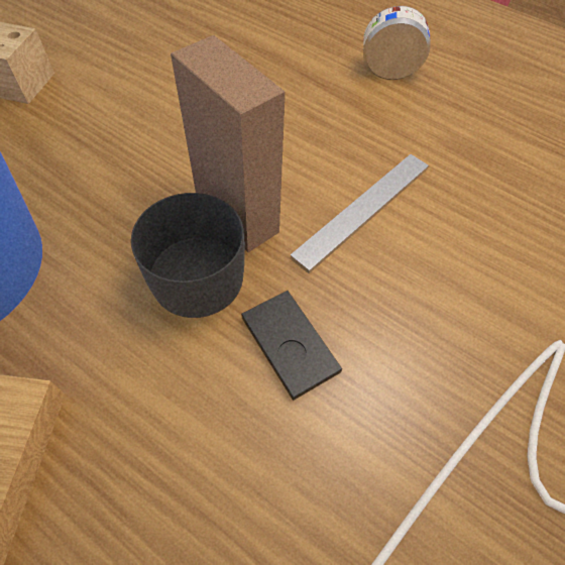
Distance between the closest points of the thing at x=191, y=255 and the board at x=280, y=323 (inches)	0.7
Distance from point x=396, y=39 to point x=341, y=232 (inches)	11.2
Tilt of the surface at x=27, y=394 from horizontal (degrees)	0
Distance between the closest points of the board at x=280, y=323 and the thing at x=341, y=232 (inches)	1.3
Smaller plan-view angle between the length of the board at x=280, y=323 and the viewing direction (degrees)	34
